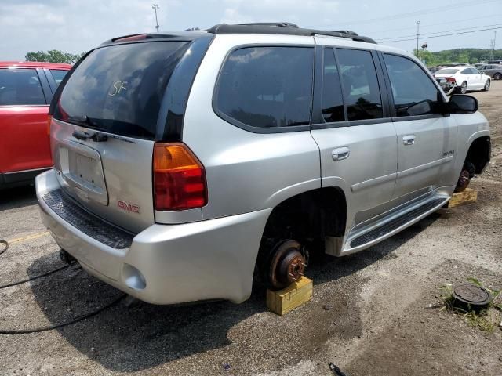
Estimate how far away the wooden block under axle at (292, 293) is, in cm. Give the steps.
Edge pixels: (266, 305), (313, 286)
True span ≈ 36.5 cm
Apparent span = √((313 − 266)² + (305 − 286)²) = 51 px
Focal length ≈ 410 px
Depth = focal length × true span / apparent span = 410 × 36.5 / 51 = 293.4 cm
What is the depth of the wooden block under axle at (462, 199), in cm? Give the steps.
Edge pixels: (447, 202), (477, 194)
True span ≈ 39.1 cm
Apparent span = √((477 − 447)² + (202 − 194)²) = 31 px
Depth = focal length × true span / apparent span = 410 × 39.1 / 31 = 517.1 cm
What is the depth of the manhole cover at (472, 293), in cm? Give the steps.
Edge pixels: (452, 289), (491, 299)
True span ≈ 29.6 cm
Apparent span = √((491 − 452)² + (299 − 289)²) = 40 px
Depth = focal length × true span / apparent span = 410 × 29.6 / 40 = 303.4 cm
